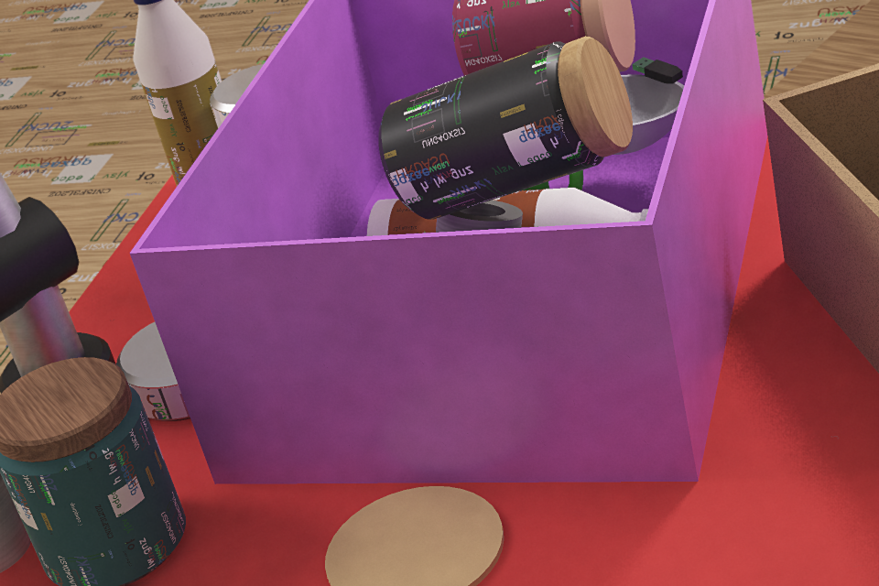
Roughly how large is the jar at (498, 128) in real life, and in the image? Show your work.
Actual size ≈ 15.1 cm
Edge pixels: (384, 167), (624, 87)
Apparent size = √((624 − 384)² + (167 − 87)²) = 253 px
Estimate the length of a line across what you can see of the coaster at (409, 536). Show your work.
Actual size ≈ 10.0 cm
Edge pixels: (334, 536), (503, 536)
Apparent size = 503 − 334 = 169 px
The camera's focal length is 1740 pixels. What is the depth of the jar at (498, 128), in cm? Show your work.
Distance = focal length × actual size / apparent size = 1740 × 15.1 / 253 = 103.8 cm
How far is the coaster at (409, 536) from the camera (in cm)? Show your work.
Distance = focal length × actual size / apparent size = 1740 × 10.0 / 169 = 103.0 cm
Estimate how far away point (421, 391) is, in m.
0.99
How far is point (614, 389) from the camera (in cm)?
95.2
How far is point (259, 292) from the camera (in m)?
0.97
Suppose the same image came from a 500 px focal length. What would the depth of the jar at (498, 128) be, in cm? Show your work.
Distance = focal length × actual size / apparent size = 500 × 15.1 / 253 = 29.8 cm
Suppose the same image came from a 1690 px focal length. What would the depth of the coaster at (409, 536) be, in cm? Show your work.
Distance = focal length × actual size / apparent size = 1690 × 10.0 / 169 = 100.0 cm
